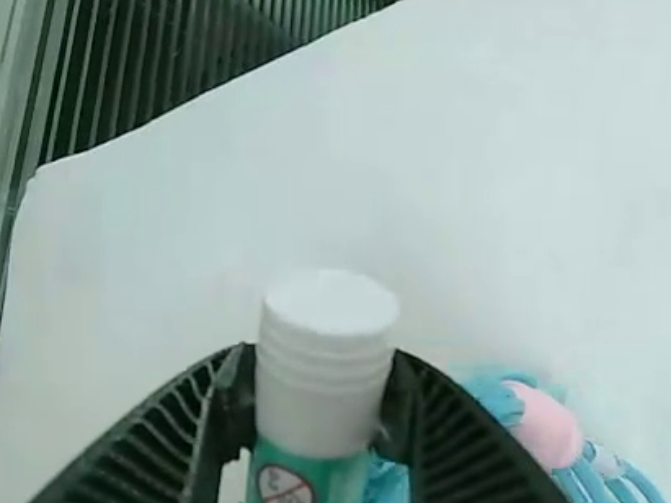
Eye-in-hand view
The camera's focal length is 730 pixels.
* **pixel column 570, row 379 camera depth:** 323 mm.
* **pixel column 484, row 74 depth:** 414 mm.
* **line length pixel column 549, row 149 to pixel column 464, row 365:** 116 mm.
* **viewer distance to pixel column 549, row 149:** 370 mm.
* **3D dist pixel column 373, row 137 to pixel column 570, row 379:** 198 mm.
